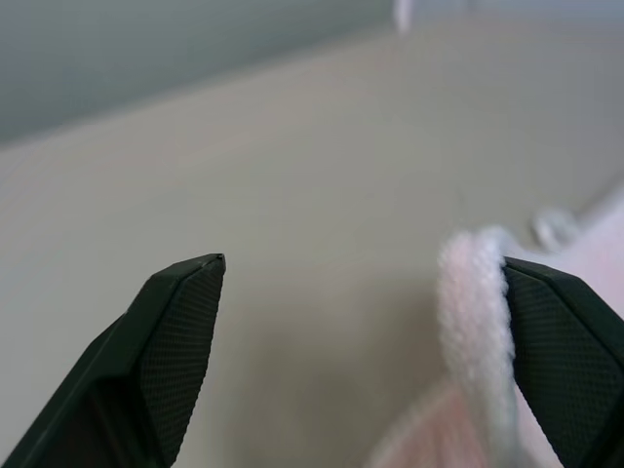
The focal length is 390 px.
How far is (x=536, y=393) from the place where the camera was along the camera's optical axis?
0.247 feet

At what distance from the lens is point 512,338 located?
81 millimetres

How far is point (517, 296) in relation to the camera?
81mm

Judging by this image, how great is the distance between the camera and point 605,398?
60 millimetres

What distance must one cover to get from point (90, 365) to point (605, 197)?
33.6 cm

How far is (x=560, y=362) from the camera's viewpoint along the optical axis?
0.070 metres

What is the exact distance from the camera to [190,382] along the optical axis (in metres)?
0.077

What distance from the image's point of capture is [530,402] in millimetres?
76

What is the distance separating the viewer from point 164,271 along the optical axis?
0.083 m

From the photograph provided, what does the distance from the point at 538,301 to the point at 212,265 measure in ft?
0.236

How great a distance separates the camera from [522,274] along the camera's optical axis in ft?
0.263

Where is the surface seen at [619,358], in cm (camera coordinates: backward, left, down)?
(-5.9, -4.8, 1.9)

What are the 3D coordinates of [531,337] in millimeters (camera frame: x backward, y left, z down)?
(-77, -45, 21)

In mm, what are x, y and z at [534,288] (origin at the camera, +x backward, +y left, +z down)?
(-77, -45, 11)

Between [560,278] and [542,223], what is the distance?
0.714 feet

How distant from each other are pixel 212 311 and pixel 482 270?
0.064 metres

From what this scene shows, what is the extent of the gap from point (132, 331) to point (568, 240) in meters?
0.271

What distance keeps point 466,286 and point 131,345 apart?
2.80 inches
